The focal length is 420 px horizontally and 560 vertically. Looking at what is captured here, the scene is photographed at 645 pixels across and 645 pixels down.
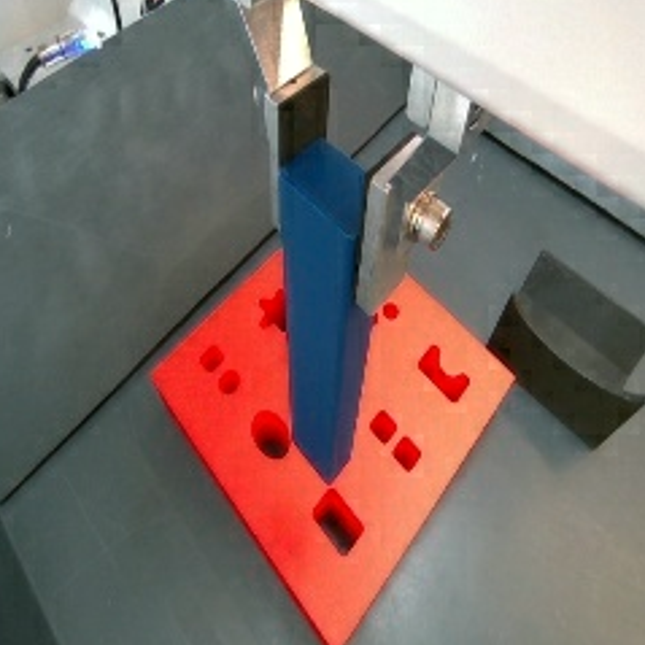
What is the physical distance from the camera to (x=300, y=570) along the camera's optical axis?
0.993ft

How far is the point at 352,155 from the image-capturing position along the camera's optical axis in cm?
56.0

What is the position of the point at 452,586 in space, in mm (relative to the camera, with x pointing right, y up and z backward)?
(105, -162, -344)

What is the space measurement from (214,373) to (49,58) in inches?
19.22

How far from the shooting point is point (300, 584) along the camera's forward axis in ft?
0.98

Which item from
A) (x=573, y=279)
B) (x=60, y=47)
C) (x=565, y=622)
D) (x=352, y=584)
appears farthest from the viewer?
(x=60, y=47)

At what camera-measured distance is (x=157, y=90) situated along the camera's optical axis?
42.1cm

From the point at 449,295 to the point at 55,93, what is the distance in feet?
1.36

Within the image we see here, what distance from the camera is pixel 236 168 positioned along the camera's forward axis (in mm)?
472

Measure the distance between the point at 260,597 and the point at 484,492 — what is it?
20.6 cm

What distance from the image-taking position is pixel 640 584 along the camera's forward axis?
34.8 centimetres

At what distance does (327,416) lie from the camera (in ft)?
0.65

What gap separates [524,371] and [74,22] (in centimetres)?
72.5

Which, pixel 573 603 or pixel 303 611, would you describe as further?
pixel 573 603

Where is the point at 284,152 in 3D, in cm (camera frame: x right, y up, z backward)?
(-1.3, 4.2, -13.9)

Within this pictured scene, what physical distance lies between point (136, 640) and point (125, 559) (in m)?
0.05

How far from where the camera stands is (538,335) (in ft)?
1.25

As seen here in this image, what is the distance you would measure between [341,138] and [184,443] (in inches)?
13.33

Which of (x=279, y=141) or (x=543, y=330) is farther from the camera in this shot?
(x=543, y=330)

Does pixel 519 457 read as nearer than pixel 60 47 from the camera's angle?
Yes

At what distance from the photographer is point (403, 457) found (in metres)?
0.36

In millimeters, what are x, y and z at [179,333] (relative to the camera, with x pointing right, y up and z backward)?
(-152, -9, -444)

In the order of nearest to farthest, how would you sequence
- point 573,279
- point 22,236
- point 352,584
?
point 352,584, point 22,236, point 573,279
